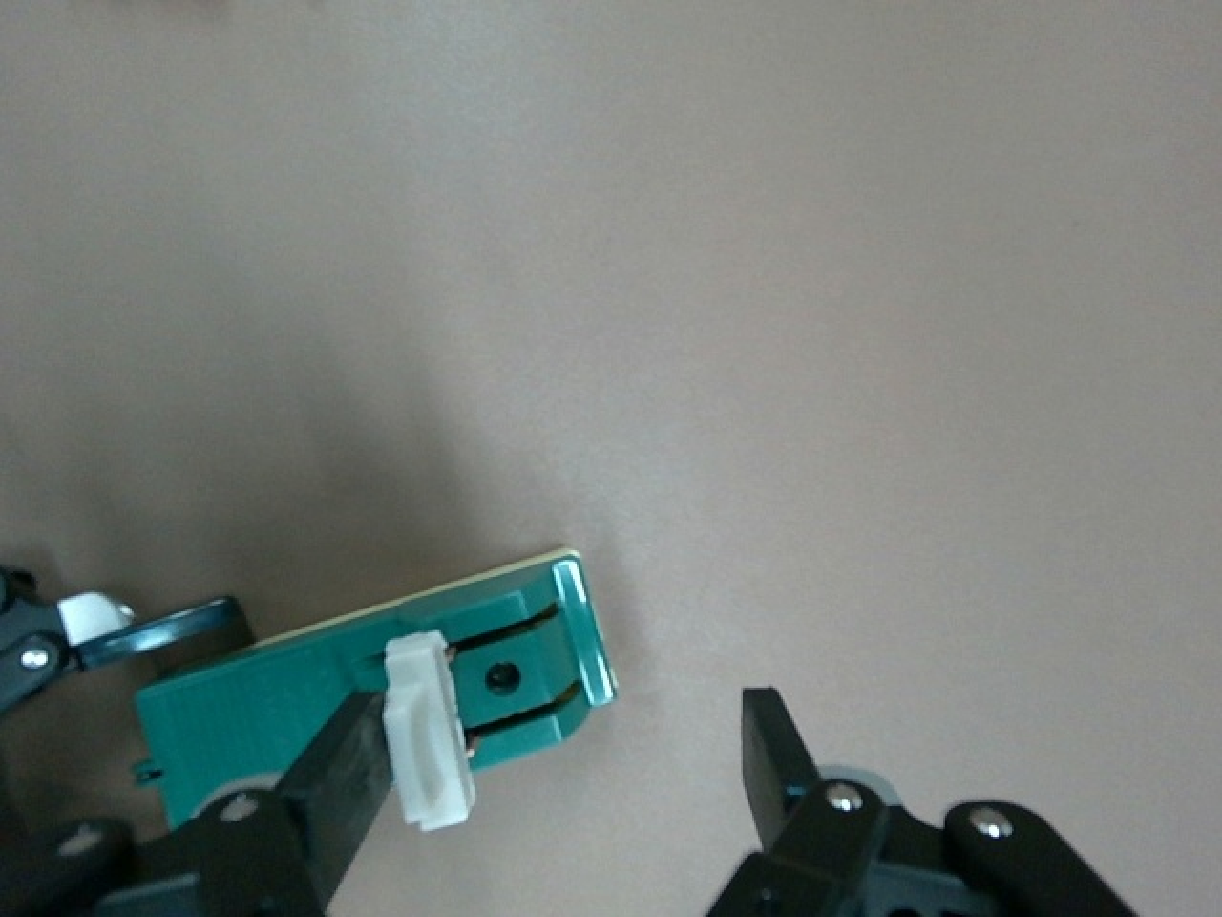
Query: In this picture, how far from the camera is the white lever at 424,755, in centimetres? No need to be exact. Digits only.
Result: 14
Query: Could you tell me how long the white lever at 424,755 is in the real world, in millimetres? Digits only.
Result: 38
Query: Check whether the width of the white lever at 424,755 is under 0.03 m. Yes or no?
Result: yes
